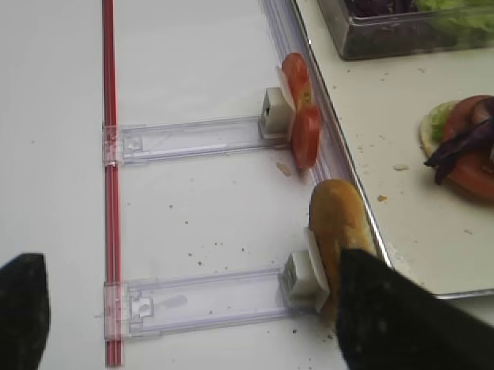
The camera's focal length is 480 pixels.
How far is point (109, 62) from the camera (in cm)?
46.0
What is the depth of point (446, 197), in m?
0.370
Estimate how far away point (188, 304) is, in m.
0.331
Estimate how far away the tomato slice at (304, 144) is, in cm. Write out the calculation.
Actual span ~ 4.7 cm
Opposite edges: (303, 169), (307, 105)
Apparent span = sqrt((307 - 303)**2 + (169 - 105)**2) = 64 px
Distance from the camera = focal length * actual span / apparent span = 480 * 4.7 / 64 = 35.2 cm
